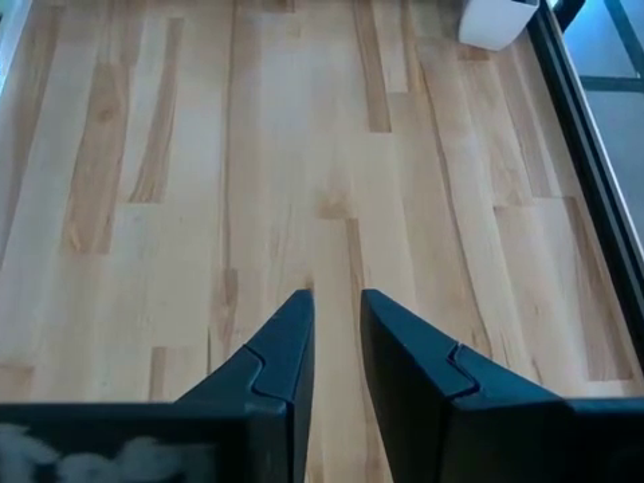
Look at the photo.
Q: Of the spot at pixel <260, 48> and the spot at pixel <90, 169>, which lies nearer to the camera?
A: the spot at pixel <90, 169>
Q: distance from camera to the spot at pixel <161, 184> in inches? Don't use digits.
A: sixteen inches
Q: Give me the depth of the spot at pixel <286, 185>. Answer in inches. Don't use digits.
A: sixteen inches
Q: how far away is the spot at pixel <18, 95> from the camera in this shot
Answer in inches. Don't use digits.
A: seventeen inches
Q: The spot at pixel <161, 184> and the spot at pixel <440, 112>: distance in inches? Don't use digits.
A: eleven inches
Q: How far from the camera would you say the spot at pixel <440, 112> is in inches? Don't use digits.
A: eighteen inches
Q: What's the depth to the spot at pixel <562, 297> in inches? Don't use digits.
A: sixteen inches
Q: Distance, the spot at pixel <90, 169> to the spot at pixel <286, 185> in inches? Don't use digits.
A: seven inches
